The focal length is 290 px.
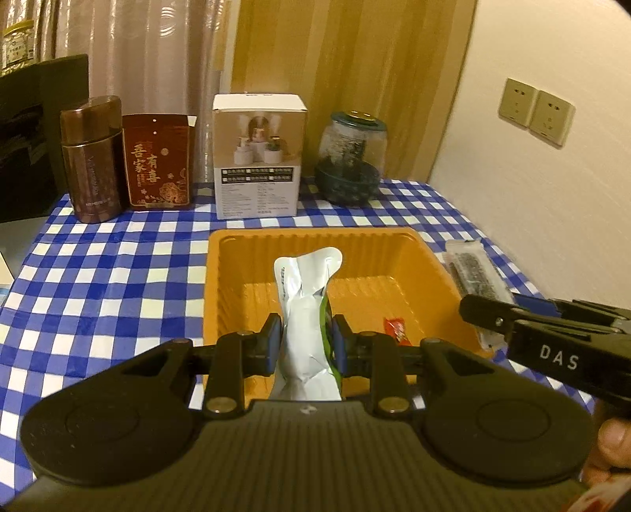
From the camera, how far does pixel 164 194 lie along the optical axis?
0.434m

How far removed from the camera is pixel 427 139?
0.639 metres

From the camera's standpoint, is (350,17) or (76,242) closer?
(76,242)

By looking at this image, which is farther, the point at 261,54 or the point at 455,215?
the point at 455,215

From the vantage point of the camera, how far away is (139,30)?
2.794ft

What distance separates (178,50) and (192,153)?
0.951 meters

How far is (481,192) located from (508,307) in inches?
20.36

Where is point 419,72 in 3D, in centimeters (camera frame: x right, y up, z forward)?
(24.1, 38.2, 52.0)

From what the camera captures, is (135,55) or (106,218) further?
(135,55)

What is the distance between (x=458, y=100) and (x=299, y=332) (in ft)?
2.267

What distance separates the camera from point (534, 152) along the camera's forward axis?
411 millimetres

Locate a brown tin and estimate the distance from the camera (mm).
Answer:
(92,156), 339 mm

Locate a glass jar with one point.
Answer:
(350, 156)

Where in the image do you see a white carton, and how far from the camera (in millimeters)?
[258,153], 408 millimeters

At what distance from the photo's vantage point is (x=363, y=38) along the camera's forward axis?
449mm

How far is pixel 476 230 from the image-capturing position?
22.03 inches

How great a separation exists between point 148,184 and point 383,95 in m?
0.480

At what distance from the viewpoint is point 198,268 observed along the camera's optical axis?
36.8 cm

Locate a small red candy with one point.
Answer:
(395, 329)

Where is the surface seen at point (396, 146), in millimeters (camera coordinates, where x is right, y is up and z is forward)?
(205, 237, 629)

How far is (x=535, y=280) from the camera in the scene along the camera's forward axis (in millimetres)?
438

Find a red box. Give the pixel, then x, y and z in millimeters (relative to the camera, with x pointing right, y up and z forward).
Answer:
[157,162], at (-231, 134, 399)

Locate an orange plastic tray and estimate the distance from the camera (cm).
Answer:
(244, 252), 34.1 cm
